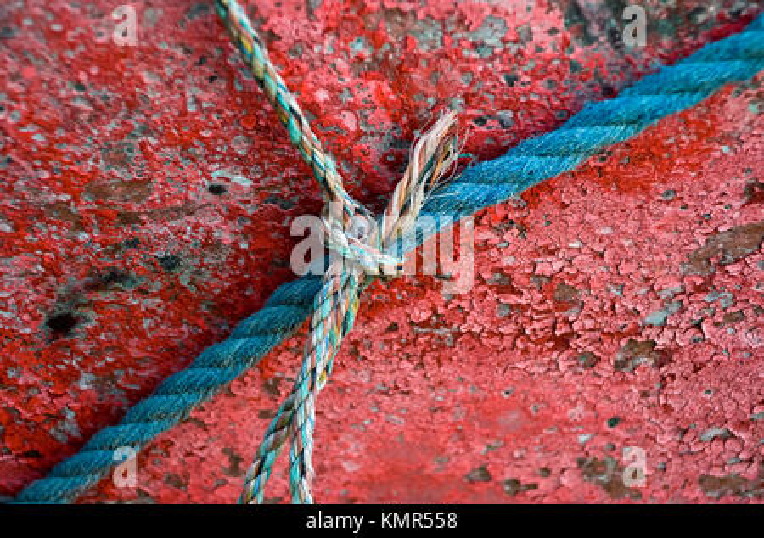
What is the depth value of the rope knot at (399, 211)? Around 363 mm.
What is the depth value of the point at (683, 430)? Around 466 mm.
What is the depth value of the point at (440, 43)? Around 361 mm.
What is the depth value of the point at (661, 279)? Around 413 mm.
